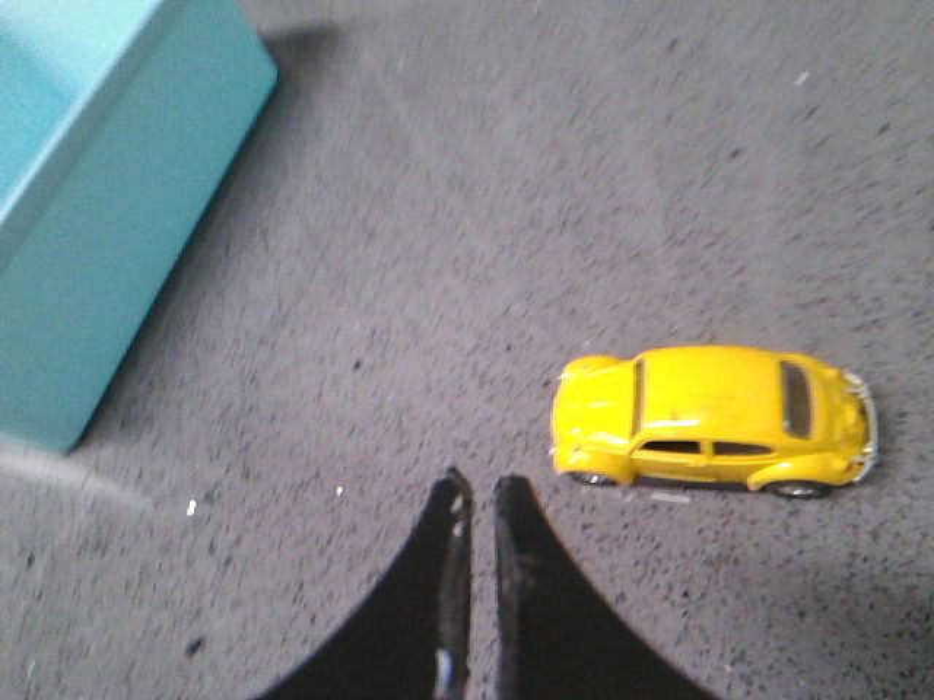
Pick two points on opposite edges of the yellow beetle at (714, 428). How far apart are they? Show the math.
True span ≈ 4.5 cm
Opposite edges: (711, 481), (720, 346)
Span in pixels = √((720 − 711)² + (481 − 346)²) = 135 px
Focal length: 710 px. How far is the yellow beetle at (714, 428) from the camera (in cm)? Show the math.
Distance from the camera = focal length × true span ÷ span in pixels = 710 × 4.5 ÷ 135 = 23.7 cm
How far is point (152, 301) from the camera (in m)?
0.427
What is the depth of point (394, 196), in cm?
39.8
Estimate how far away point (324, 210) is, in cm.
41.3
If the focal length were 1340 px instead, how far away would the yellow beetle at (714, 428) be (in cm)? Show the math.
Distance from the camera = focal length × true span ÷ span in pixels = 1340 × 4.5 ÷ 135 = 44.7 cm
